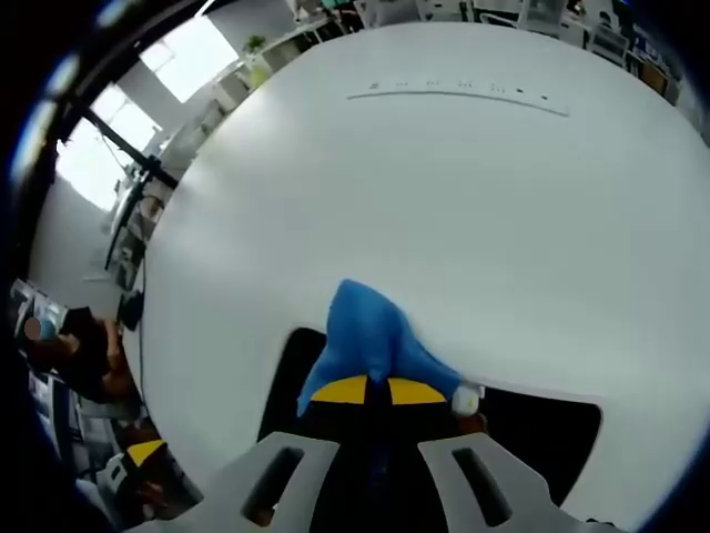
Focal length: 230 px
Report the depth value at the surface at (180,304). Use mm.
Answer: 237 millimeters from the camera.
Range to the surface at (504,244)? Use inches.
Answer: About 5.5 inches.
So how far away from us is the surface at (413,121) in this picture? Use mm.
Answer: Estimated at 208 millimeters.
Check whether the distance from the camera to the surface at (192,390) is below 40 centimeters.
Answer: Yes
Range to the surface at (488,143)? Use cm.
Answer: That's 17.0 centimeters.
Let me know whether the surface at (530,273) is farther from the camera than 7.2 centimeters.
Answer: Yes
